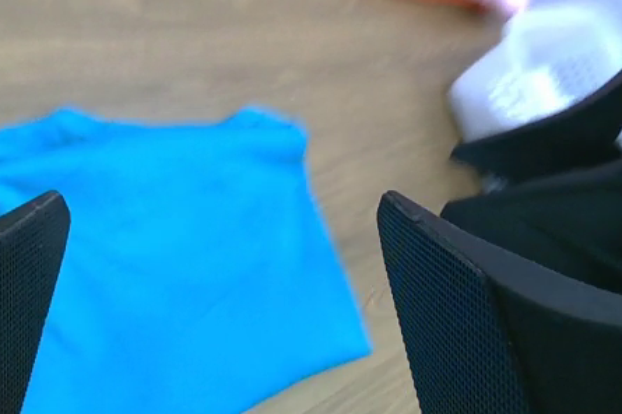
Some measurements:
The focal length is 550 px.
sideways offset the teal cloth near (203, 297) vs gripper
Looks like 0.019 metres left.
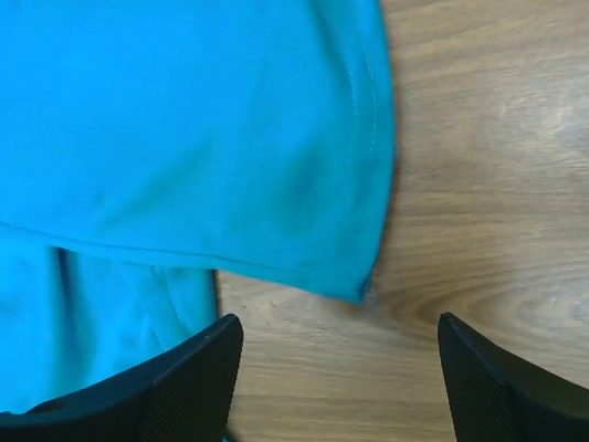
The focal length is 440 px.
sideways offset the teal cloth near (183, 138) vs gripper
Looks like 0.068 metres left.
